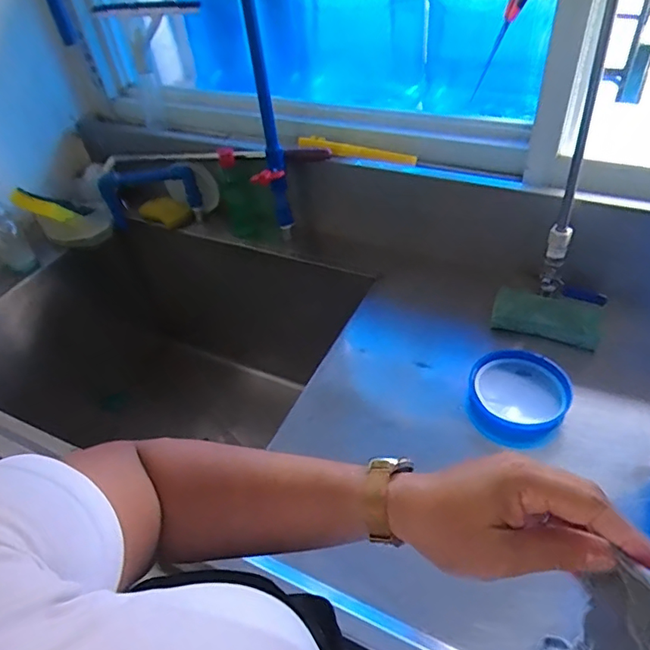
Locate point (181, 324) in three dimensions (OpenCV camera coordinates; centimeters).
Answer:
(-37.0, -0.1, 136.3)

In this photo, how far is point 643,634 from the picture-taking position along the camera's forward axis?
264 millimetres

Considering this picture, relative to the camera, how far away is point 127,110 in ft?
3.54

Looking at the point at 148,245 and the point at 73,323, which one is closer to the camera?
the point at 148,245

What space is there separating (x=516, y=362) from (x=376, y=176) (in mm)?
392

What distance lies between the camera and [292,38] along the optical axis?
3.809 feet

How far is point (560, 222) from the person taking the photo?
71.0 centimetres

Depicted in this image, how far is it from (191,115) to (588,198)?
736mm

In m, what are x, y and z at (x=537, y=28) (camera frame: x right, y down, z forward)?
(0.343, -0.479, 0.854)

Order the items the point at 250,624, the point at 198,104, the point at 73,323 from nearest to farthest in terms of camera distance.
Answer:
1. the point at 250,624
2. the point at 198,104
3. the point at 73,323

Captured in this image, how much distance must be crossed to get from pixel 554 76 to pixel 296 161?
392 millimetres

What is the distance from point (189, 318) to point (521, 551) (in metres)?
1.17

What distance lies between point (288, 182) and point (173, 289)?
0.48 meters

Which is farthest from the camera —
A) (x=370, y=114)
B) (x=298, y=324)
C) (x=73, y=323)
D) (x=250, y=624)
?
(x=298, y=324)

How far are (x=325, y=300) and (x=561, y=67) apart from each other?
32.74 inches

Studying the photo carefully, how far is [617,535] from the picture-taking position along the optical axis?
0.918 ft

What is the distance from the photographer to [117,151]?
107.8cm

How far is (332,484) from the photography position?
1.118ft

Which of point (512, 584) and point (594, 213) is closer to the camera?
point (512, 584)

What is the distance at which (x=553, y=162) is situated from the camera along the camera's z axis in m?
0.78

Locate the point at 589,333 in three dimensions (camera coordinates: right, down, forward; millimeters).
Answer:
(367, 12, 734)

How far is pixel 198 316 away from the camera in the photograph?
1.35 m
